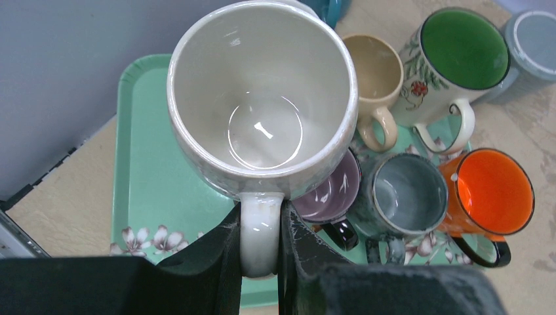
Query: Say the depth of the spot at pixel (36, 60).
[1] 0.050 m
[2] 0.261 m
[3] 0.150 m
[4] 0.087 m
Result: 2
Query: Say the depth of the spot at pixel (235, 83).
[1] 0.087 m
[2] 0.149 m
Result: 2
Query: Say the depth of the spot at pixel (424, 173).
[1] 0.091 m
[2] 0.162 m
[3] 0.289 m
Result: 3
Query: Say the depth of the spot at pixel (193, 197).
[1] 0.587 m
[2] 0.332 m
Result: 2
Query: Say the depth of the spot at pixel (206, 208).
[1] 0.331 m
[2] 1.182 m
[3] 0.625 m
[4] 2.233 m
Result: 1
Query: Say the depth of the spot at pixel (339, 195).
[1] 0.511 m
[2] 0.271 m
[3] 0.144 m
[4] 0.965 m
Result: 2
